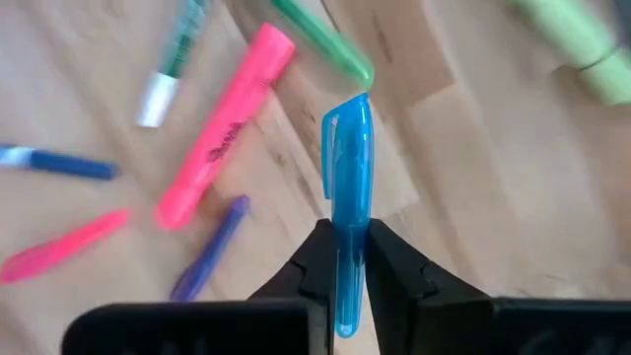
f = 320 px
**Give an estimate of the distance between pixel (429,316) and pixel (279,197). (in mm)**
Approximately 139 mm.

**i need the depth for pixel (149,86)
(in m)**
I'd estimate 0.17 m.

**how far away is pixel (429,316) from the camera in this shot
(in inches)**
Close to 2 in.

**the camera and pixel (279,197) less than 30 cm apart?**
Yes

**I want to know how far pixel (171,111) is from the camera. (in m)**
I'd estimate 0.17 m.

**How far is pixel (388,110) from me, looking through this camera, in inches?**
That's 7 in.

